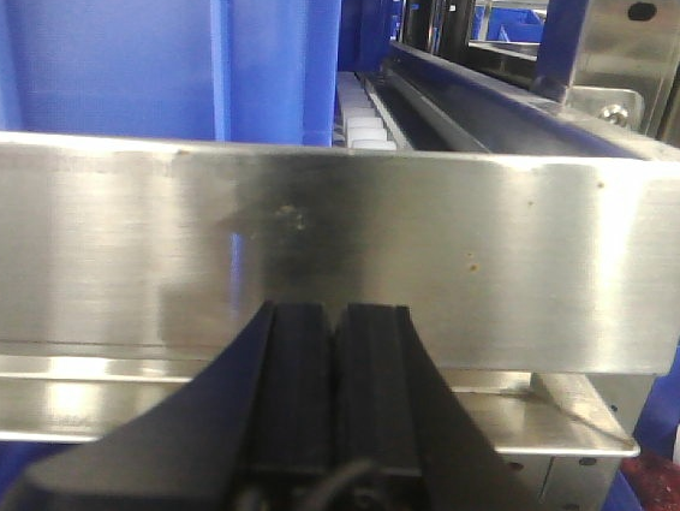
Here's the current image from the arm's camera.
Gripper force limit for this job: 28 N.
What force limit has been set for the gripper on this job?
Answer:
The gripper force limit is 28 N.
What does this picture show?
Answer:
It shows a close-up of a shiny metal frame with blue panels behind it and the dark fingers of a gripper in the foreground.
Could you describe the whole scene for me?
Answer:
A wide, shiny metal beam with a few small marks runs across the view, with another metal ledge below it. Behind it are blue panels, a row of white roller-like pieces and a metal rail leading away into the background. Two dark gripper fingers reach up from the bottom of the photo.
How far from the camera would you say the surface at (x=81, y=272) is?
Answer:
17.2 cm
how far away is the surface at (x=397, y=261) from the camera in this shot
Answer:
18.3 cm
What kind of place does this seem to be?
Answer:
It looks like an industrial setting with metal equipment, perhaps a conveyor.
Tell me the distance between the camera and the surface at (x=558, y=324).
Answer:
19.0 cm
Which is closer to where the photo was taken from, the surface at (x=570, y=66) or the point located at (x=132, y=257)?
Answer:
the point located at (x=132, y=257)
